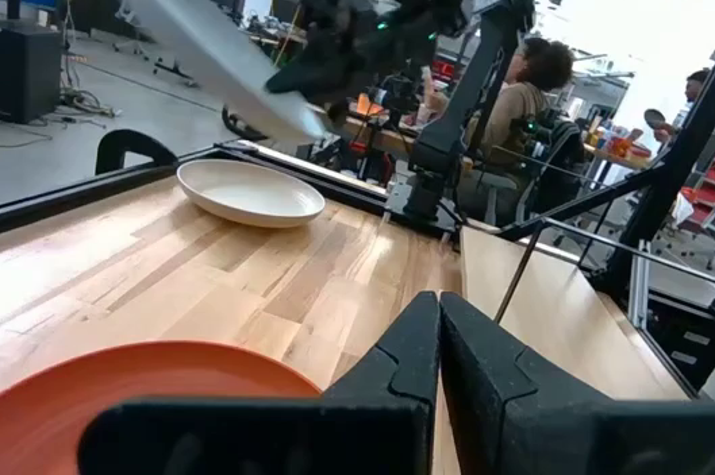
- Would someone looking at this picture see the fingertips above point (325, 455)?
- yes
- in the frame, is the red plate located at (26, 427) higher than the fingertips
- no
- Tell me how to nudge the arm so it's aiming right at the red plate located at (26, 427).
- left 207 millimeters / down 116 millimeters
